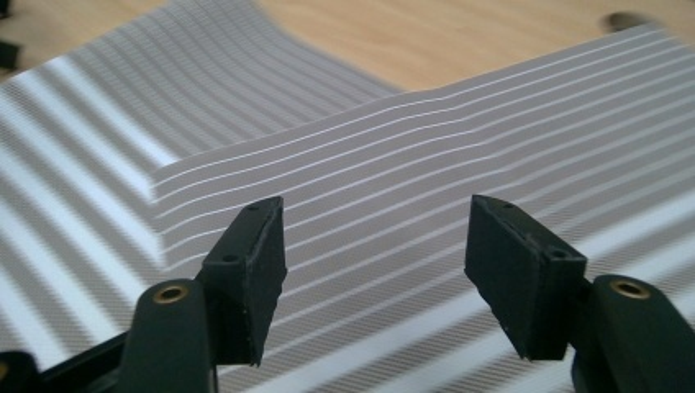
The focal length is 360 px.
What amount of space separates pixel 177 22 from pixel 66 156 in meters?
0.137

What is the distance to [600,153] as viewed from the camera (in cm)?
24.7

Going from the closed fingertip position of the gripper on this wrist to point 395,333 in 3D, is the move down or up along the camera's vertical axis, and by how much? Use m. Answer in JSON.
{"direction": "down", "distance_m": 0.065}

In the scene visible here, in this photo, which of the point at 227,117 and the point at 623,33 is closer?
the point at 227,117

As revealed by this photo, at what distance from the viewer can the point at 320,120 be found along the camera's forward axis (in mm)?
266

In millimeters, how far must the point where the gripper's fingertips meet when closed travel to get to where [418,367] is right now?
105

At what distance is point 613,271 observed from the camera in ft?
0.661

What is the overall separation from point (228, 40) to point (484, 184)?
0.786 feet

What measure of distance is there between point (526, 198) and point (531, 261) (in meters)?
0.173

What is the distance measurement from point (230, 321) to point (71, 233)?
20.4 cm

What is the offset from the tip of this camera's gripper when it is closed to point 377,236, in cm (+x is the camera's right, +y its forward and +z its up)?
(1.0, 10.3, -1.8)

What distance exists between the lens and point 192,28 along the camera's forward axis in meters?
0.295

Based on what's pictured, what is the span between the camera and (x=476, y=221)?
100 millimetres

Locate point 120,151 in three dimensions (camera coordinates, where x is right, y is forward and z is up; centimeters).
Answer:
(-15.8, 24.6, 3.1)

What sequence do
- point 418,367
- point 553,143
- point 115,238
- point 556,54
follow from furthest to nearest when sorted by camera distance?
point 556,54, point 553,143, point 115,238, point 418,367

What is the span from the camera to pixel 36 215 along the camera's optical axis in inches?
8.62

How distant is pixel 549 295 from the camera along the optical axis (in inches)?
2.81

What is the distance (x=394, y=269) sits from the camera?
20.4 centimetres

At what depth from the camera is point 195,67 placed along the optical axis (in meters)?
0.288

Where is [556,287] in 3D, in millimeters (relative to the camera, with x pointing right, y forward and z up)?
(42, 71, -18)

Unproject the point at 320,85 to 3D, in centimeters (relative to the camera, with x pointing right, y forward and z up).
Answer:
(-2.1, 28.7, 8.9)

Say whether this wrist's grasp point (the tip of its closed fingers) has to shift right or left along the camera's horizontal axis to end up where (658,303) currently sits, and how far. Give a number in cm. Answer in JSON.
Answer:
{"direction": "right", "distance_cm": 4.5}

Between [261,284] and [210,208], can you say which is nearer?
[261,284]

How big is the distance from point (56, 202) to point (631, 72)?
43.9 centimetres

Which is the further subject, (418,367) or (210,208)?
(210,208)

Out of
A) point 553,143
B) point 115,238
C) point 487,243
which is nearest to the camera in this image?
point 487,243

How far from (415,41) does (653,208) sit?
0.719ft
